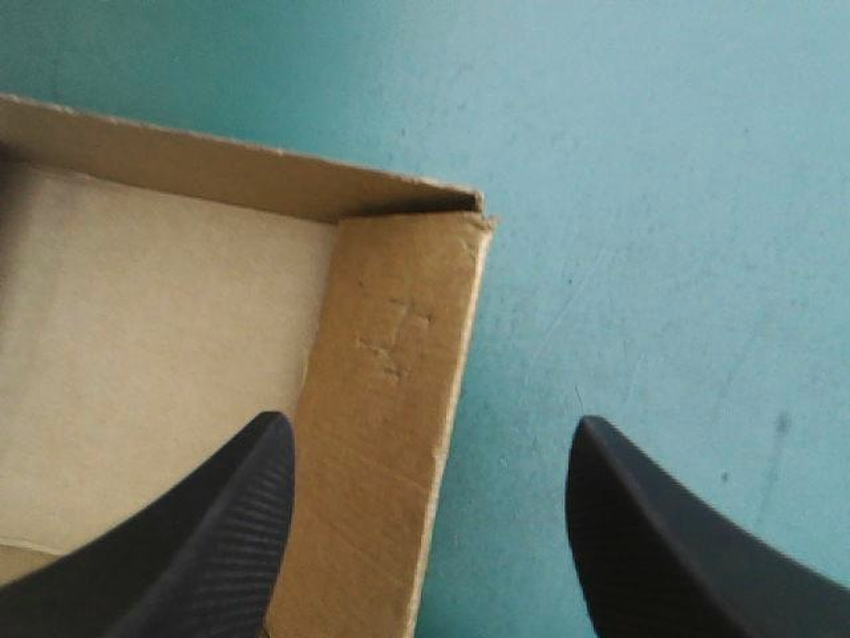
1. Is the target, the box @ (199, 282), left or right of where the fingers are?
left
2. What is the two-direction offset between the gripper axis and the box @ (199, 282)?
11 centimetres to the left / 3 centimetres down
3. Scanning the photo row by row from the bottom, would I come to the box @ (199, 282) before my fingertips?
no
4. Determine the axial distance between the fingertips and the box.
19 centimetres
